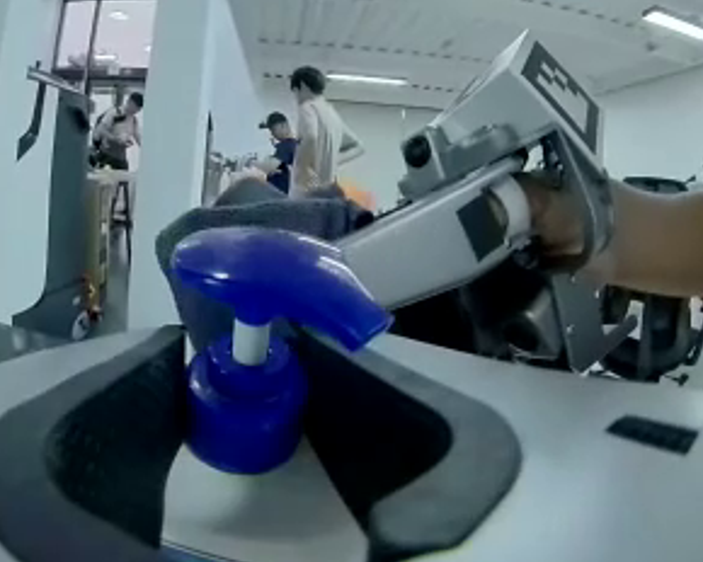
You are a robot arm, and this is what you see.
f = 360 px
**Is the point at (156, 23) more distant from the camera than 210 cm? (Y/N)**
N

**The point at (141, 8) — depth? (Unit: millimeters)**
3166 mm

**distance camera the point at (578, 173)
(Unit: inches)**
5.9 in

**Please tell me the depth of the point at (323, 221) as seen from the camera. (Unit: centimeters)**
14.0 cm

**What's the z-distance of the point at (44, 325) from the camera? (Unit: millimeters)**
1016 mm

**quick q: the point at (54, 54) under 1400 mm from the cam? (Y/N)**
N

